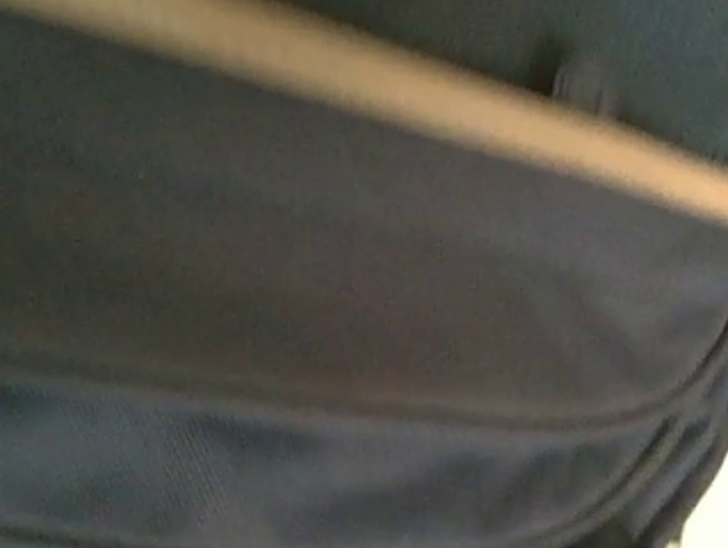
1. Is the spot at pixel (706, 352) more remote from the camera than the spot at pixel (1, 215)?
yes
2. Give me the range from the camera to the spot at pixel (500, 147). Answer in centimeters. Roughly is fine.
about 17 cm
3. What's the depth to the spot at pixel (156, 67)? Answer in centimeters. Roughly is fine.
about 14 cm
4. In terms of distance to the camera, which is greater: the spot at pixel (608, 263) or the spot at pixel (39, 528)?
the spot at pixel (608, 263)
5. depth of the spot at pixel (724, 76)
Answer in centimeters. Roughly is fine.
about 20 cm
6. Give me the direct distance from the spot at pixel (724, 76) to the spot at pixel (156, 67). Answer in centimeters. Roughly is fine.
about 12 cm
